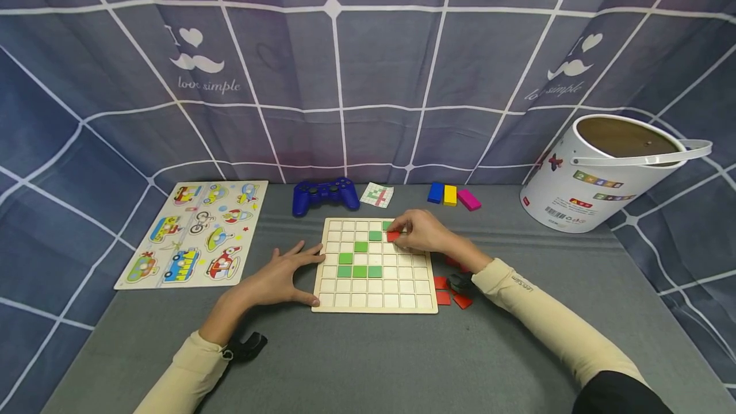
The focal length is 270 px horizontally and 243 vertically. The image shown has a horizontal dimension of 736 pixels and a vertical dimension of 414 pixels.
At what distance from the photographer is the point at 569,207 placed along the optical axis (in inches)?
21.02

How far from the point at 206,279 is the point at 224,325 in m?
0.169

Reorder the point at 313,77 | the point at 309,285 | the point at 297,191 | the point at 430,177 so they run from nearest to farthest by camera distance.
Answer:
the point at 313,77
the point at 309,285
the point at 297,191
the point at 430,177

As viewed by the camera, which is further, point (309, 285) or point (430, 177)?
point (430, 177)

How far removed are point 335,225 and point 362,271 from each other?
13.3 cm

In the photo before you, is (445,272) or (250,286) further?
(445,272)

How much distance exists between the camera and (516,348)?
0.433m

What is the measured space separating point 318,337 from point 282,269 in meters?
0.140

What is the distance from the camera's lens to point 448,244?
1.473 ft

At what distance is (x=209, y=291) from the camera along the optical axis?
48.5 centimetres

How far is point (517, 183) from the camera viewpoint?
689 mm

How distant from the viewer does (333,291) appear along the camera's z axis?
0.489 meters

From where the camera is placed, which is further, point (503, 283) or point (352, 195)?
point (352, 195)

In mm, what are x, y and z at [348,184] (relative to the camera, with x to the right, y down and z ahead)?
(-53, -58, 616)

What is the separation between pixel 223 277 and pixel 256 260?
0.064 metres

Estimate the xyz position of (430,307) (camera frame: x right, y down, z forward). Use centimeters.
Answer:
(10.6, 19.8, 47.0)

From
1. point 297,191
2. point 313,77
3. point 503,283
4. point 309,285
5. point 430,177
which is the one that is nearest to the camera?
point 503,283

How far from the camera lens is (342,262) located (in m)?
0.525

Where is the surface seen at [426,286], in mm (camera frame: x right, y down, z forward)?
(104, 166, 495)

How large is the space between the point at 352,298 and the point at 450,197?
1.120 feet

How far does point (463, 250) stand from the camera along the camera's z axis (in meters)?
0.439

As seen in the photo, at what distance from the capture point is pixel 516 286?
38.7cm

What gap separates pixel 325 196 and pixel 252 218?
0.560ft
